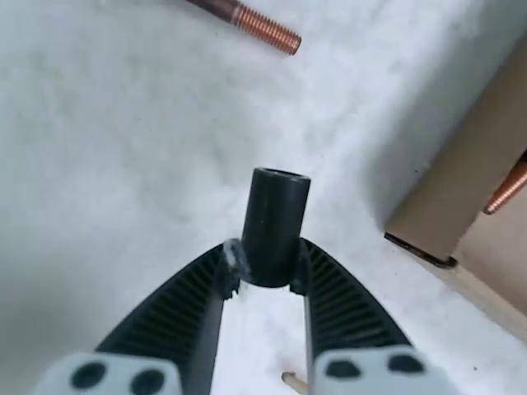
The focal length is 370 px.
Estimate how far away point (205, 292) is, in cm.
10.4
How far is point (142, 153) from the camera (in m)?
0.16
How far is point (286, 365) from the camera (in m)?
0.18
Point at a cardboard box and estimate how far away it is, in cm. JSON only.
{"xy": [461, 184], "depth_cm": 15.3}
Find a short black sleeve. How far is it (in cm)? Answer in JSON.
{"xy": [275, 220], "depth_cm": 11.7}
